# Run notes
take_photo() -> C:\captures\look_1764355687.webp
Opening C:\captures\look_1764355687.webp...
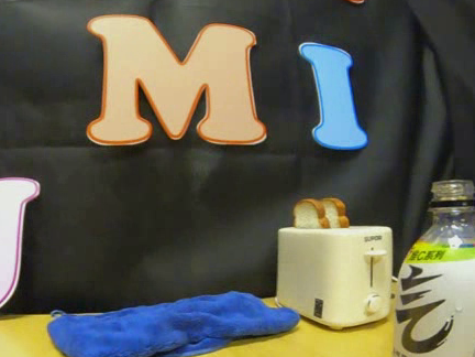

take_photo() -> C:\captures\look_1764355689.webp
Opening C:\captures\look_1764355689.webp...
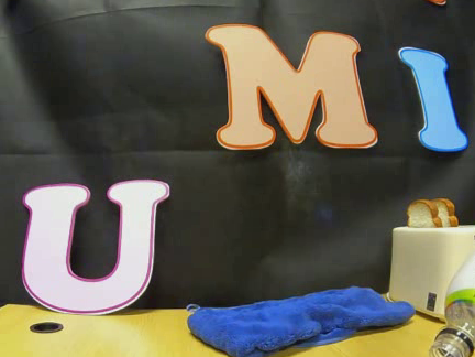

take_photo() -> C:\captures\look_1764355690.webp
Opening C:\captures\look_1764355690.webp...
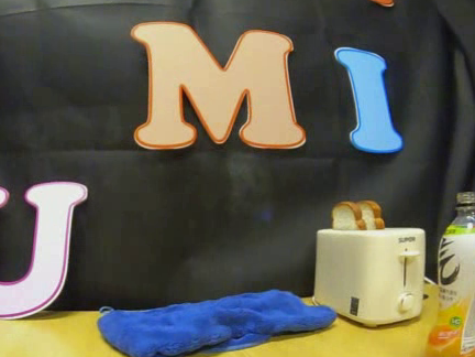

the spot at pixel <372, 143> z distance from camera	791mm
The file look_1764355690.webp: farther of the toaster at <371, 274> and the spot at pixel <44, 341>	the toaster at <371, 274>
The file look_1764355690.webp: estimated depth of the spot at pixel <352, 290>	528mm
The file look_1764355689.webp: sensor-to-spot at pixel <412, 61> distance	774mm
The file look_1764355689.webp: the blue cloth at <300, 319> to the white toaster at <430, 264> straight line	264mm
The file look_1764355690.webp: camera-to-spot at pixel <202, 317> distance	419mm
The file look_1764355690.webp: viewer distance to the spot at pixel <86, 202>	610mm
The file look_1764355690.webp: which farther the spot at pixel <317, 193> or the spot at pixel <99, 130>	the spot at pixel <317, 193>
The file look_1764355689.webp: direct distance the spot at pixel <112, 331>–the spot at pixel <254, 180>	411mm
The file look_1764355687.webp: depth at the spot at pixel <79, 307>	550mm
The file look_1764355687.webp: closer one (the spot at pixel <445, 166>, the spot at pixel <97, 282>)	the spot at pixel <97, 282>
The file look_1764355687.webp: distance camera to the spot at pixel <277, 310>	488mm
